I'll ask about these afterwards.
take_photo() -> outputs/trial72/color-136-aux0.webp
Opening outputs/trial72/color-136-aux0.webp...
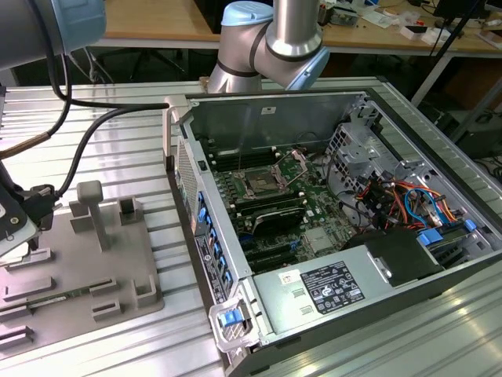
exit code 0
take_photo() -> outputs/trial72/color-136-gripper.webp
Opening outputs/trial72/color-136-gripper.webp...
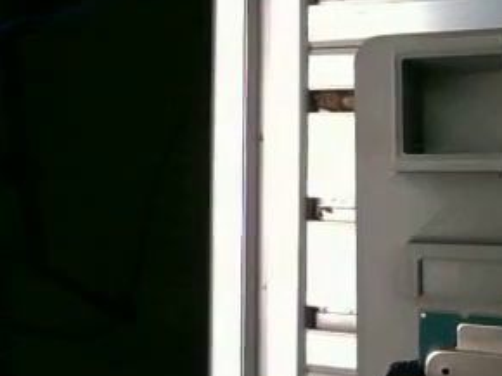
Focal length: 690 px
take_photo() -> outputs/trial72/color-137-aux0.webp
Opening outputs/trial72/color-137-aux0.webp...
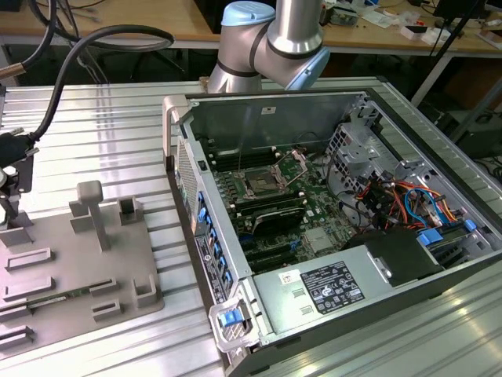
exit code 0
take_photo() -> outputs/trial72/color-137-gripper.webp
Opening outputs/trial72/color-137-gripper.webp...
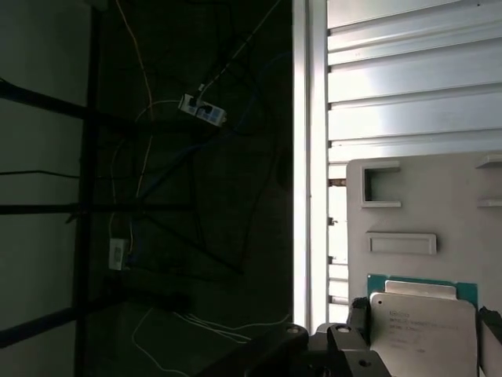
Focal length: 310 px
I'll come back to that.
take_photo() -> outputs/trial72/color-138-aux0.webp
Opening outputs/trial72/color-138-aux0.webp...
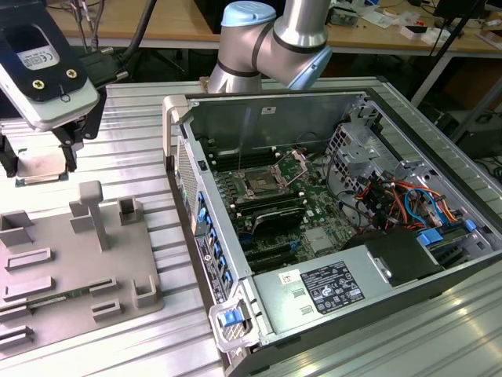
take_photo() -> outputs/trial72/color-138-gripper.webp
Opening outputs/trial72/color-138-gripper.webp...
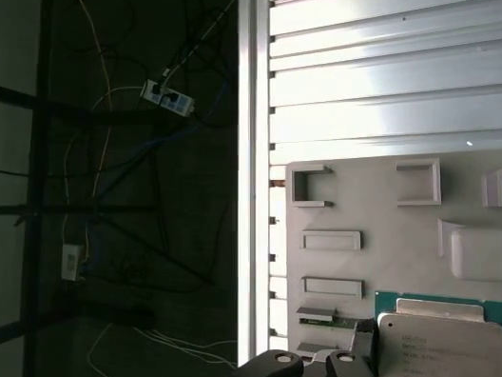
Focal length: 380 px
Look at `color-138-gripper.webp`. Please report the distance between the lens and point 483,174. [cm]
Point 483,174 sits about 31.2 centimetres away.
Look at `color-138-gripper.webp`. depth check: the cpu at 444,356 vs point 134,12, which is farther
Point 134,12, I'd say.
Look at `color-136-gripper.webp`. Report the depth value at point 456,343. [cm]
15.5 centimetres from the camera.
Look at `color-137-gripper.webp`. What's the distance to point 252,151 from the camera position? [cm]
Maybe 111.3 centimetres.
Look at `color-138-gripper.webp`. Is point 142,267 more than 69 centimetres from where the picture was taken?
yes
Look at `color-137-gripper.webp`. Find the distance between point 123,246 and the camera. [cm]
Estimated at 128.4 centimetres.
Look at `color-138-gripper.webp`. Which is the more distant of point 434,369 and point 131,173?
It's point 131,173.
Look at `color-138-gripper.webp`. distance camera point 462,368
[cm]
Roughly 13.2 centimetres from the viewpoint.
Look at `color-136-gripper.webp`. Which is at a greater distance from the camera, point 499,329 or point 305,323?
It would be point 305,323.
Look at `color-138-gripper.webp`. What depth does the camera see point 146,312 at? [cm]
Maybe 126.0 centimetres.
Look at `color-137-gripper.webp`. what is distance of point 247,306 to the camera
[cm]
That's 109.2 centimetres.
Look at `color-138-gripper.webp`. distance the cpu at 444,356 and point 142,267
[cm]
About 124.2 centimetres.
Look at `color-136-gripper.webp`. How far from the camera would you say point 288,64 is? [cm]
Approximately 23.3 centimetres.
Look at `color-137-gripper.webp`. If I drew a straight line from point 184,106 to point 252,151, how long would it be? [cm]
Around 34.6 centimetres.
